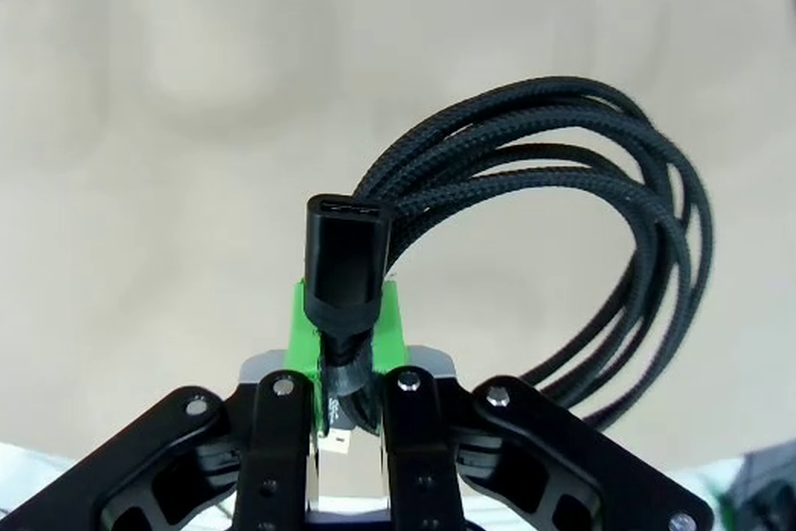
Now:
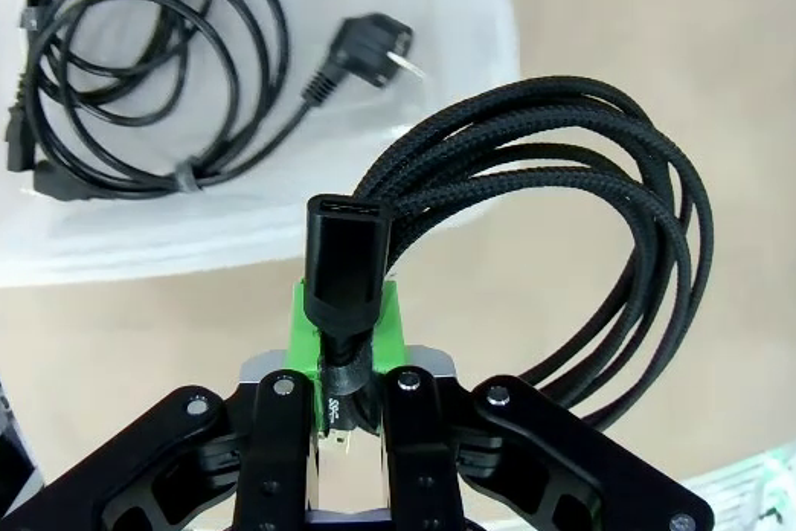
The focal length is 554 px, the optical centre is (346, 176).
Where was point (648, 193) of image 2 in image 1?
on the gripper
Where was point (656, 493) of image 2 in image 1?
on the gripper
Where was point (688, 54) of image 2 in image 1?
out of view
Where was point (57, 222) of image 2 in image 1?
out of view
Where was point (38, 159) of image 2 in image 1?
out of view
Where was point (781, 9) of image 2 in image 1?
out of view
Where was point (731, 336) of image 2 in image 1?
[471, 317]
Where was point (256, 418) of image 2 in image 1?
on the gripper
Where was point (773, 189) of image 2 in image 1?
hidden
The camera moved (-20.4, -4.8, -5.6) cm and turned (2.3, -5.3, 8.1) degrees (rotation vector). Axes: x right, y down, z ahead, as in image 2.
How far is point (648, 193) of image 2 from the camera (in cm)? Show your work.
Same point in image 1: it moves with the camera, so can't triangulate
Depth by eye ≈ 13.0 cm
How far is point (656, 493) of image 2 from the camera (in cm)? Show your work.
Same point in image 1: it moves with the camera, so can't triangulate
Depth by eye ≈ 7.0 cm
